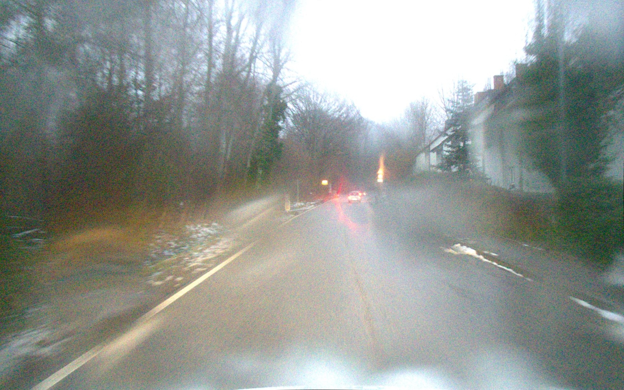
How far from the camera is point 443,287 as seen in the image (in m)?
8.65

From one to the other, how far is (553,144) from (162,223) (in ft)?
44.3

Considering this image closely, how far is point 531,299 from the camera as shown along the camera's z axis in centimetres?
766

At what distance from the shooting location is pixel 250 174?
37.4m

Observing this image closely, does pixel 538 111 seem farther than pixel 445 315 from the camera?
Yes

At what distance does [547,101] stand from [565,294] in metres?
8.21

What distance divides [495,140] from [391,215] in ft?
117

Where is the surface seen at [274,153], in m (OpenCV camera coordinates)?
(-3.03, -2.60, 37.63)

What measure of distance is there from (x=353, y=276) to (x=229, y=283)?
2261 millimetres

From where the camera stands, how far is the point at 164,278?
899cm

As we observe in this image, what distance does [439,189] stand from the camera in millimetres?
25531

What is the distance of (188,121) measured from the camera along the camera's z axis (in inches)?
766

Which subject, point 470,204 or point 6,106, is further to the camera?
point 470,204

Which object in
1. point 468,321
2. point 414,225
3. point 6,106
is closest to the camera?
point 468,321

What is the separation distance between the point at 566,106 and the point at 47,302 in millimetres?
13871

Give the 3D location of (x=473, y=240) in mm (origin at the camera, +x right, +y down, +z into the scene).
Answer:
(4459, 1342, 15014)

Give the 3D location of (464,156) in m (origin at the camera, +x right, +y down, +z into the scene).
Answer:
(7.28, -1.68, 25.99)

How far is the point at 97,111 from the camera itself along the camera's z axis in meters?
16.8

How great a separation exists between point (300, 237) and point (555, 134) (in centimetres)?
816

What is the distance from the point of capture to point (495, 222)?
1679 centimetres

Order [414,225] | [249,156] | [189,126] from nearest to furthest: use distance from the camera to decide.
[189,126] < [414,225] < [249,156]

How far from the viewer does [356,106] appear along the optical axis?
30947 millimetres

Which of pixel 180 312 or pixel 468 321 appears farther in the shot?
pixel 180 312
